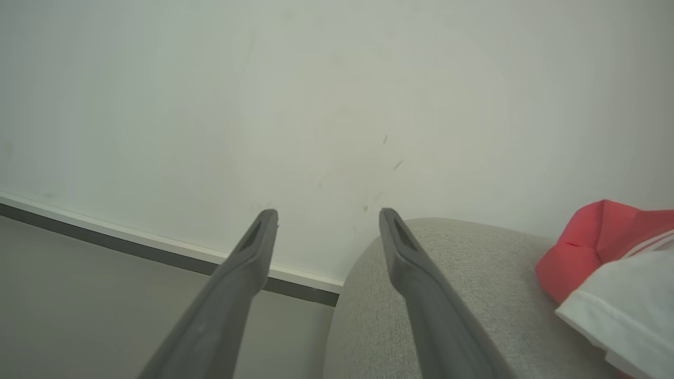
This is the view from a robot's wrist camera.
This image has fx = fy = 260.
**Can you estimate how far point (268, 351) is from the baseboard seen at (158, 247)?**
Between the baseboard seen at (158, 247) and point (268, 351), the distance is 30.8 cm.

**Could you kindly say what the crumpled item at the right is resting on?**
On the rounded grey upholstered piece

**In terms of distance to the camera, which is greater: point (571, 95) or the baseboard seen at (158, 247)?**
Between the baseboard seen at (158, 247) and point (571, 95), the one that lies farther from the camera is the baseboard seen at (158, 247).

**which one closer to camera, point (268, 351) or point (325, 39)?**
Comparing how far point (268, 351) and point (325, 39) are from the camera, the nearer is point (325, 39).

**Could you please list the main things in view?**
I can see a pale wall with a strip along its base, a grey floor, a rounded grey upholstered piece, some red and white fabric and two gripper fingers.

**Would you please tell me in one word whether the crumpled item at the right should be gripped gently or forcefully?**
Gently

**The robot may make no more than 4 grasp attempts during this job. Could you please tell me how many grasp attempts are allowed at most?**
4 grasp attempts

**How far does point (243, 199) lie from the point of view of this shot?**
The distance from the camera to point (243, 199) comes out to 46.5 cm.

